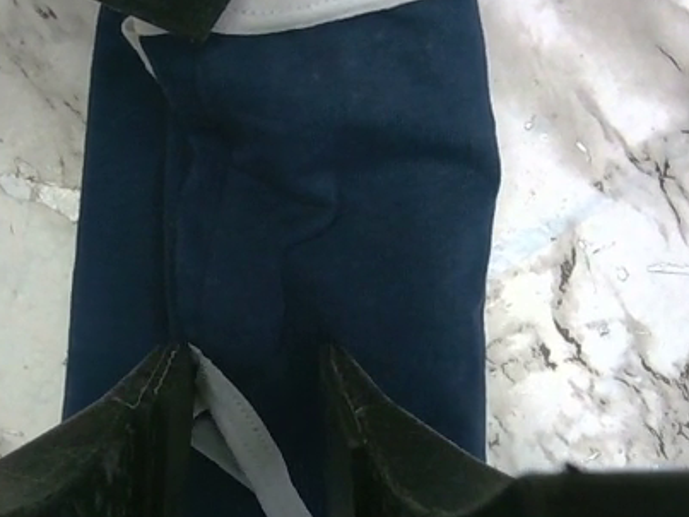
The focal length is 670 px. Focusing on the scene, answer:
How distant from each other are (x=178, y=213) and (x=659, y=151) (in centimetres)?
10.9

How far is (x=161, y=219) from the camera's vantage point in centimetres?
14.5

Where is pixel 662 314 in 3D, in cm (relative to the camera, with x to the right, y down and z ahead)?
(7.4, 1.3, 16.4)

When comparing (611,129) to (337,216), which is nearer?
(337,216)

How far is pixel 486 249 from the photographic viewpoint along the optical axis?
149mm

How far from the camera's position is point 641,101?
0.157 m

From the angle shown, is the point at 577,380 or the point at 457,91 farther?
the point at 577,380

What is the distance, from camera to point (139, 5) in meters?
0.100

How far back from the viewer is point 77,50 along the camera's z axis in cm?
14.7

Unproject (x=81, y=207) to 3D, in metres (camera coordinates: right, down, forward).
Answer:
(-0.060, -0.012, 0.148)

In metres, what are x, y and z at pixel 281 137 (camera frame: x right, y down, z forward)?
(-0.012, -0.023, 0.129)

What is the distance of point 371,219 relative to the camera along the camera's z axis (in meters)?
0.138

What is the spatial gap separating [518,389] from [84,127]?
119mm

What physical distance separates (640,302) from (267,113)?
3.88 inches

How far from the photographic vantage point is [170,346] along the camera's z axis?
138 mm

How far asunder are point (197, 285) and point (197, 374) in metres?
0.019

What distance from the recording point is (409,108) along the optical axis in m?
0.132

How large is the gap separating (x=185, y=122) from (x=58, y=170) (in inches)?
1.56

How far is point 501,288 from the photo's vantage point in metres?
0.160
